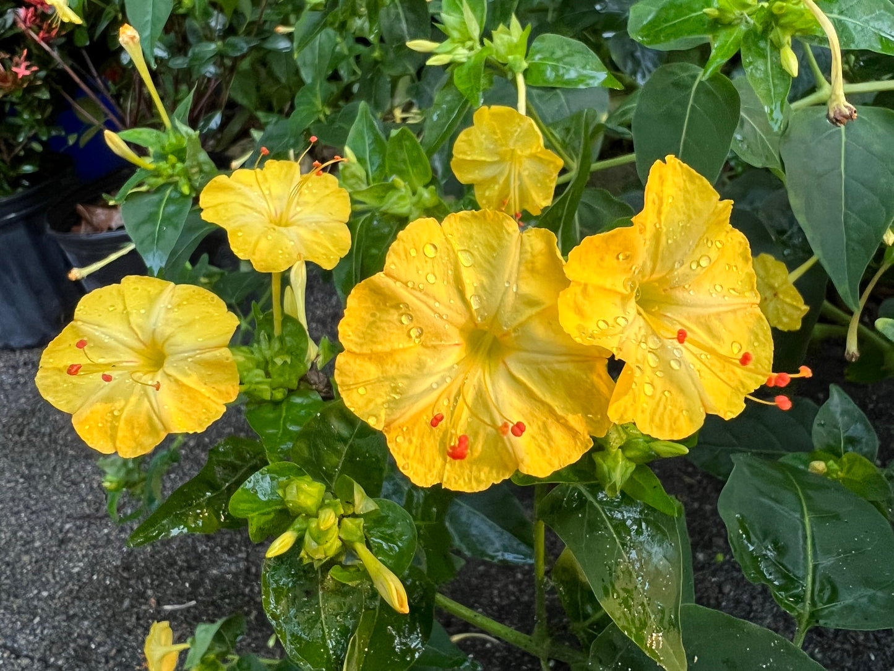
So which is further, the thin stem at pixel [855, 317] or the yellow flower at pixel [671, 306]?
the thin stem
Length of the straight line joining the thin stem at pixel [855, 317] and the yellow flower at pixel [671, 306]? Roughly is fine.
4 centimeters
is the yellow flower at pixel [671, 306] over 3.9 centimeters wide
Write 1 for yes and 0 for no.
0
